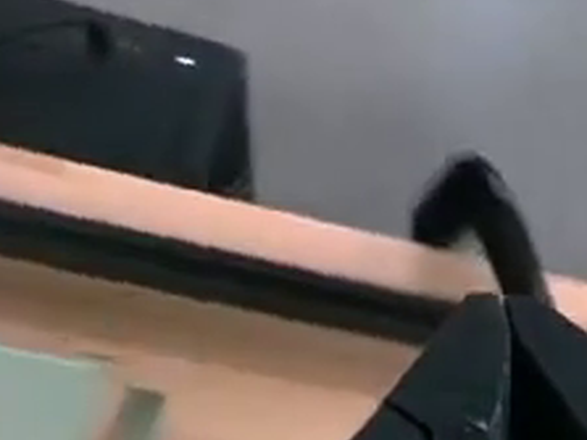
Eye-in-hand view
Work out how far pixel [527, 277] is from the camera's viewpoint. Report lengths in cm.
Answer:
33.1 cm.
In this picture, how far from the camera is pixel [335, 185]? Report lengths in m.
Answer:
1.261 m.
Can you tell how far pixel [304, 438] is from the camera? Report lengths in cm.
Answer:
35.5 cm.
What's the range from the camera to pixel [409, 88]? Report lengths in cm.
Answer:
129.7 cm.
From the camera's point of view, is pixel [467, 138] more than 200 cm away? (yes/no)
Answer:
No.
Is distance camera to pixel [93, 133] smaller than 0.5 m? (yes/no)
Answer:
No.
